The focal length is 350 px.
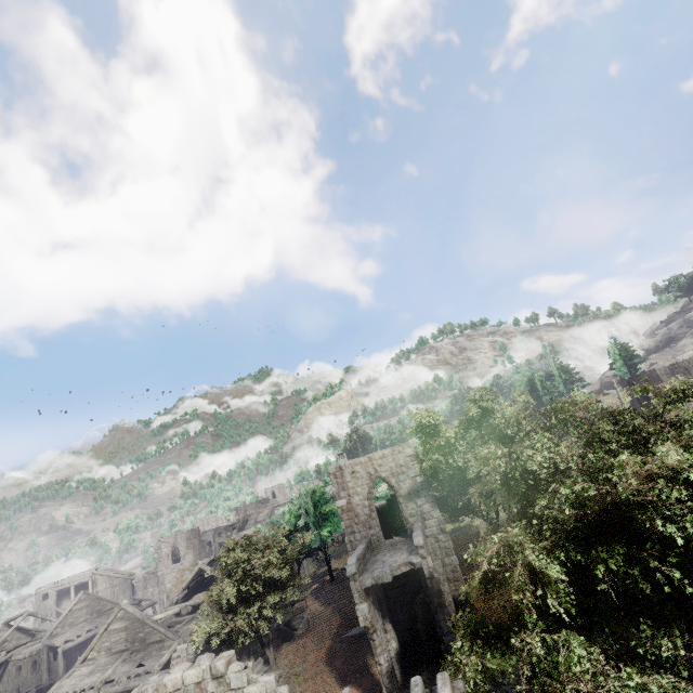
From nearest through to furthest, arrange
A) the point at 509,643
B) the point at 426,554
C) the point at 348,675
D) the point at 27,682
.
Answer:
the point at 509,643
the point at 426,554
the point at 348,675
the point at 27,682

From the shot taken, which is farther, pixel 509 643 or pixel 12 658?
pixel 12 658

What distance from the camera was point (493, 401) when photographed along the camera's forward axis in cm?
2203

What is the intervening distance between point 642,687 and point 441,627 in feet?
39.8

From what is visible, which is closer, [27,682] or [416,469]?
[416,469]

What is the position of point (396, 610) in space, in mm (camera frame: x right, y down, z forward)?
(2872, 15040, 19766)

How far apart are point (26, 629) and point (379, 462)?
56.3 metres

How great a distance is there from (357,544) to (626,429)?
16.1 meters

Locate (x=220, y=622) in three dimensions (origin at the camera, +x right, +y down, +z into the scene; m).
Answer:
(-7.10, 15.52, 19.52)

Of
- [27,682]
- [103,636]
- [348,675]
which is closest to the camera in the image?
[348,675]

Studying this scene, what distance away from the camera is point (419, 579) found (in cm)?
2002

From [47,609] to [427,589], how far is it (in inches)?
2597

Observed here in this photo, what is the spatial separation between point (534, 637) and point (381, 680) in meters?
10.9

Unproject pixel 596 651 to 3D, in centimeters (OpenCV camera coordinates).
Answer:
(556, 679, 772)

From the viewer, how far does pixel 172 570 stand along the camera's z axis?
54.0 meters

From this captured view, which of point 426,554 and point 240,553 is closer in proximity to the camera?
point 426,554

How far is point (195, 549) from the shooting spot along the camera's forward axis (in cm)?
5525

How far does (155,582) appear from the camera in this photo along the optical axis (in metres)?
55.0

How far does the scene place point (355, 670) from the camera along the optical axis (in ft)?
61.0

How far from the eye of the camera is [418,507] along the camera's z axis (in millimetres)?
21156

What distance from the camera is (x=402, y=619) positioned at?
64.2 feet

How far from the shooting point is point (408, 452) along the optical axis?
22.2 m

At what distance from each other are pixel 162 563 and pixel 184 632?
35466 mm
